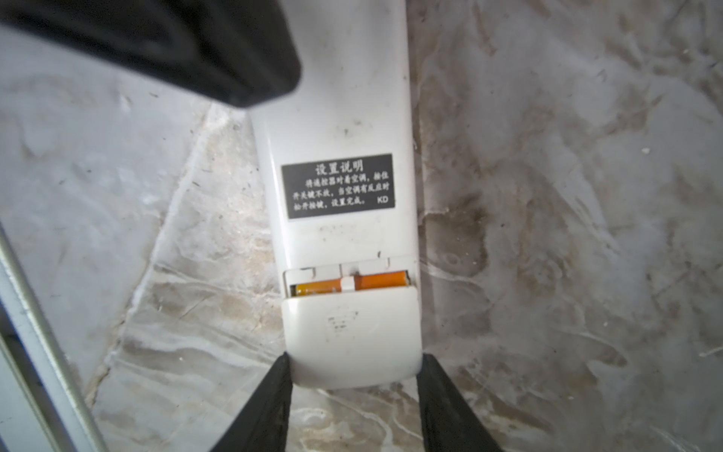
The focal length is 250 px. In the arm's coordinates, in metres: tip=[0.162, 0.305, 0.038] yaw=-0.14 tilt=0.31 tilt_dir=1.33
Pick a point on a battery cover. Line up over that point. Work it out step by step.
Battery cover: at (353, 332)
Where the gripper would land: (352, 369)
Gap right in the image ≈ 0.000 m
Gap up in the image ≈ 0.016 m
Image right, in the arm's axes = (cos(yaw), sin(yaw)) = (cos(-0.14), sin(-0.14)) = (0.990, -0.140)
Image up, in the arm's axes = (-sin(yaw), cos(yaw)) = (0.140, 0.990)
Move = gap right · image right + gap up · image up = 0.000 · (0.990, -0.140) + 0.016 · (0.140, 0.990) = (0.002, 0.016) m
Target = tip + move = (0.162, 0.305) + (0.002, 0.016) = (0.164, 0.321) m
Distance to move = √(0.002² + 0.016²) = 0.016 m
Lined up already (within 0.02 m)? 0.016 < 0.02, so yes
